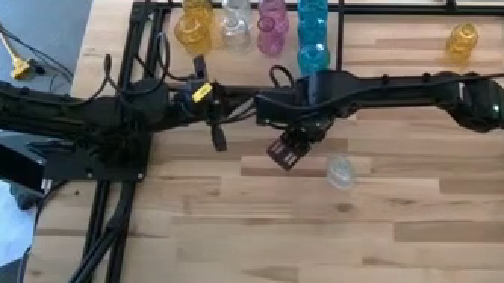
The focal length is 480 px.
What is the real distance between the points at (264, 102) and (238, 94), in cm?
15.7
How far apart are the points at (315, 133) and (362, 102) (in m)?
0.144
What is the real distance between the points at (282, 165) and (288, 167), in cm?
1.2
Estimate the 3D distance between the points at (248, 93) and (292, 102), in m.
0.166
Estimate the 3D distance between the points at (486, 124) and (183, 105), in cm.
52.2
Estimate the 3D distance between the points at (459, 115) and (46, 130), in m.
0.703
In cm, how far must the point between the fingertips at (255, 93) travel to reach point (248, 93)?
1.4
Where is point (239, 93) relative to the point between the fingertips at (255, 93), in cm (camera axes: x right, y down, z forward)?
-2.6, 0.0, -1.5
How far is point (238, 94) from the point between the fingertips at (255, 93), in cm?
3.2
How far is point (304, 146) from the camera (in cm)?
90.0
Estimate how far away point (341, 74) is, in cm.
74.9
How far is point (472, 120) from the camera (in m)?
0.741
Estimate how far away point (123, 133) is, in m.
0.847
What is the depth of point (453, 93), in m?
0.719
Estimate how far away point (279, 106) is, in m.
0.787
